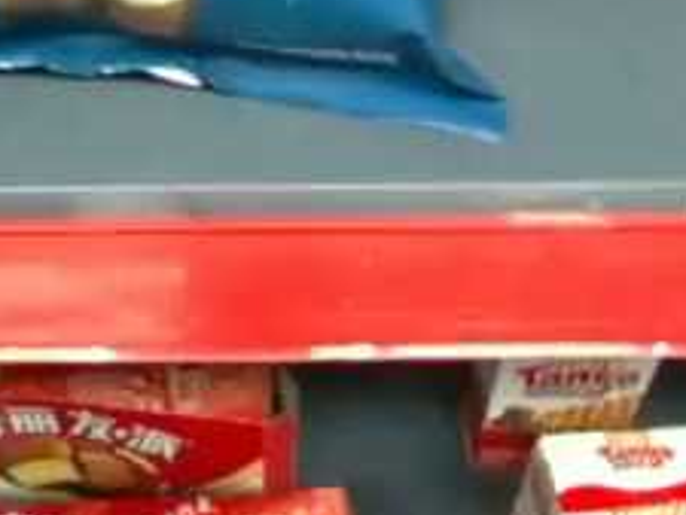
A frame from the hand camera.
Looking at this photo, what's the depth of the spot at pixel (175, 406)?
I'd estimate 588 millimetres.
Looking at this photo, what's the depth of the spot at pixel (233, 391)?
I'd estimate 595 millimetres.
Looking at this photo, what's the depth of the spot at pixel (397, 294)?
I'd estimate 274 millimetres.
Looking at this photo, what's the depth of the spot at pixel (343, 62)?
I'd estimate 295 millimetres.
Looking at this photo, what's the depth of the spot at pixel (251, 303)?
I'd estimate 273 millimetres.
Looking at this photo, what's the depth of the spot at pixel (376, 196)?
I'd estimate 270 millimetres.
